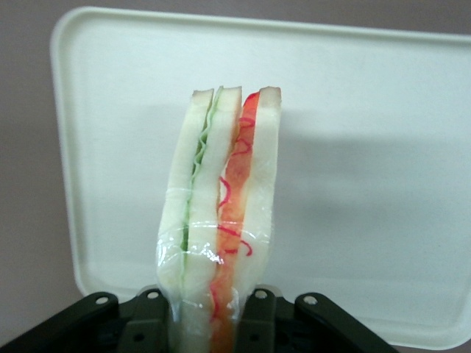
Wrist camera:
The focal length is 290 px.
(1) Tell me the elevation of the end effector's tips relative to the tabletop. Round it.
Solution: I'd estimate 0.10 m.
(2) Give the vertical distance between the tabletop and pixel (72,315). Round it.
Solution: Its height is 0.16 m.
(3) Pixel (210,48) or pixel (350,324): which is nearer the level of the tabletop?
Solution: It's pixel (210,48).
